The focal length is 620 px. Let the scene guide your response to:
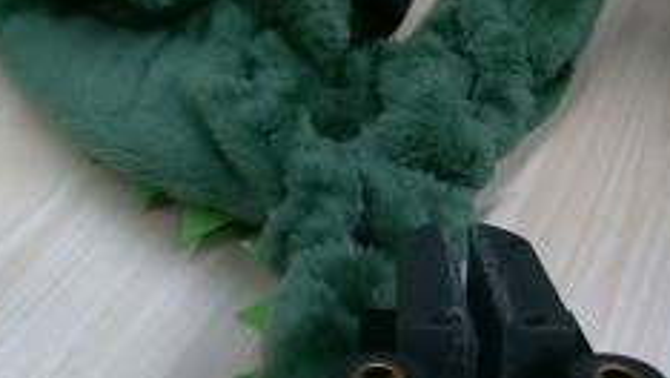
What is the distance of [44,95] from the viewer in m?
0.192

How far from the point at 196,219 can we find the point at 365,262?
6.4cm

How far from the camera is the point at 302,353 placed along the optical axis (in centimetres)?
12.4

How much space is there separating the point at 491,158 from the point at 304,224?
6.2 centimetres

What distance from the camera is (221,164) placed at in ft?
0.587

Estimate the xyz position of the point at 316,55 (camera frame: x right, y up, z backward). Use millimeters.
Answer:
(-5, 39, -191)

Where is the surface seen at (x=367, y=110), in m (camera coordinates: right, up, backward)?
(0.010, 0.023, -0.188)

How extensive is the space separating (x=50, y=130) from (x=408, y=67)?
0.362 feet

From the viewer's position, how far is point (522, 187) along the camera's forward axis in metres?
0.211

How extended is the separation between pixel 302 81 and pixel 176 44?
4.2cm

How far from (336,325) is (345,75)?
0.091 meters

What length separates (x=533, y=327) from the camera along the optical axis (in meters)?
0.074

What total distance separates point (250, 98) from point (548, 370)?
0.414ft

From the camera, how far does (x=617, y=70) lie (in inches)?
9.84

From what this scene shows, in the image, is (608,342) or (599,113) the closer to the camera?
(608,342)

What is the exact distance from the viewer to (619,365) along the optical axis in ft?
0.229

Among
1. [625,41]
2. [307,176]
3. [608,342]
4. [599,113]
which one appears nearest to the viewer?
[307,176]

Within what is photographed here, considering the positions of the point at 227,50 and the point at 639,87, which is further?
the point at 639,87

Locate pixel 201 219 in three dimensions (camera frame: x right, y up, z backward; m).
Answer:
(-0.038, -0.009, -0.185)

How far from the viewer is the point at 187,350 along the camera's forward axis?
0.550 feet

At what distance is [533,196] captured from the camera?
0.688 feet

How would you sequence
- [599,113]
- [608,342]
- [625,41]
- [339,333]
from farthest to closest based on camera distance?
[625,41]
[599,113]
[608,342]
[339,333]
